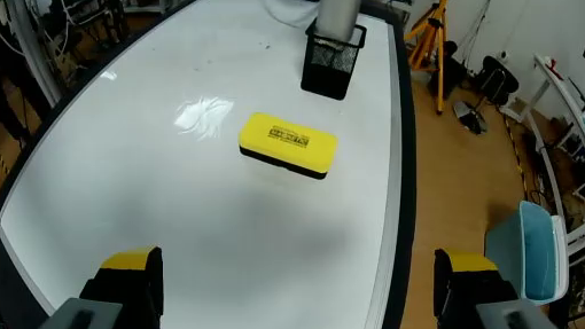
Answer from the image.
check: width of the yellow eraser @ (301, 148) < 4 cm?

No

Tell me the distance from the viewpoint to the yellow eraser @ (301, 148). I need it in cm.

27.1 cm

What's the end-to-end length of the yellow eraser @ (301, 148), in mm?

110 mm

